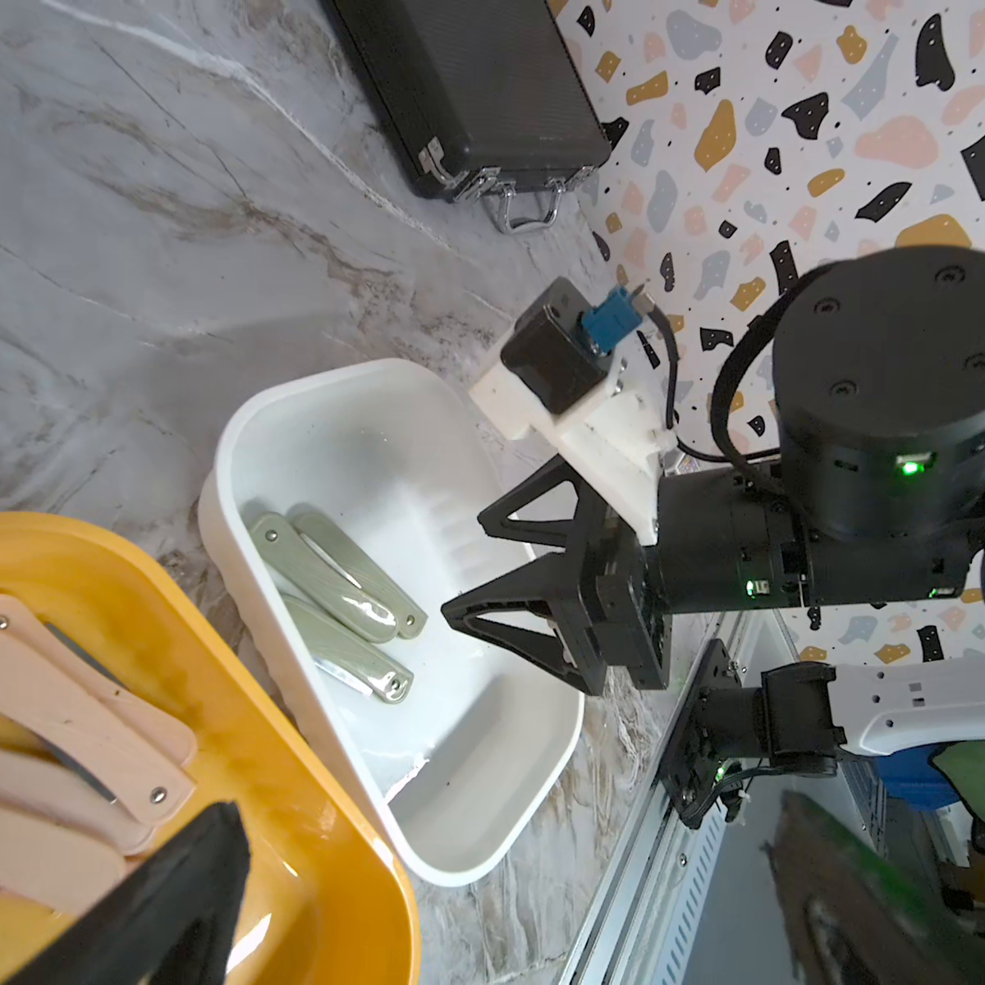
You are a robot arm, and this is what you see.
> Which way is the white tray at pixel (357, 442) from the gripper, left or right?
left
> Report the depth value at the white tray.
35.3 cm
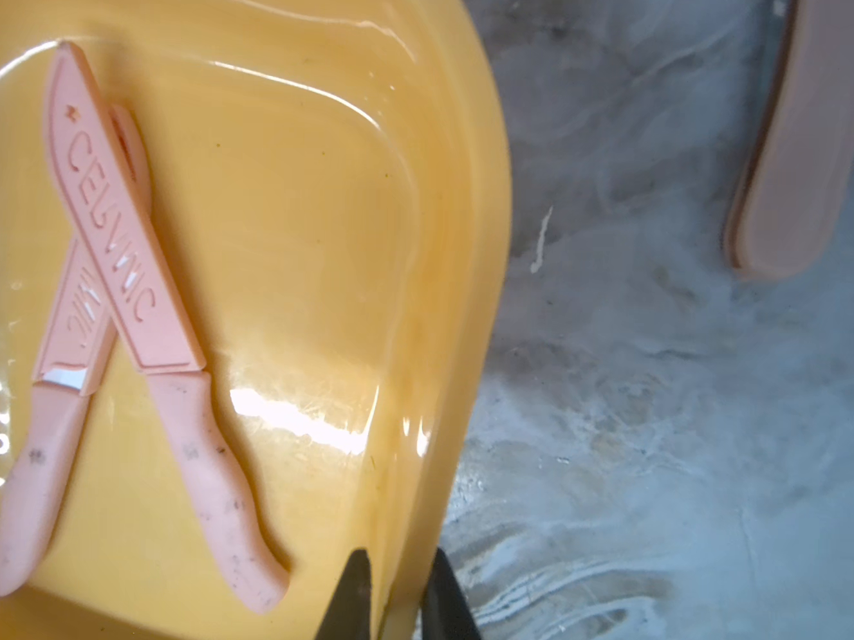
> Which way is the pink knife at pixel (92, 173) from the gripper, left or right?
left
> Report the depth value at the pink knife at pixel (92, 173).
11.9 cm
